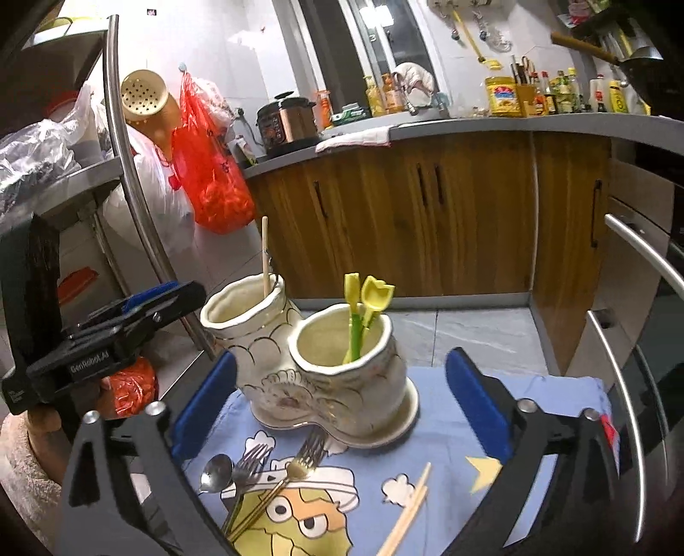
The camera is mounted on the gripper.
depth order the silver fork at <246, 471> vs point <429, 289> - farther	Point <429, 289>.
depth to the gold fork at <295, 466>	21.1 centimeters.
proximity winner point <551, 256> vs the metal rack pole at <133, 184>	The metal rack pole at <133, 184>.
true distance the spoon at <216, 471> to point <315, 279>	108.2 centimeters.
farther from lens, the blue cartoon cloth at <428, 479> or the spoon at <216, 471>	The spoon.
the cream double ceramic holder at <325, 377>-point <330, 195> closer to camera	The cream double ceramic holder at <325, 377>.
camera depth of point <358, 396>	17.5 centimeters.
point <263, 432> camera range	25.6 centimeters.
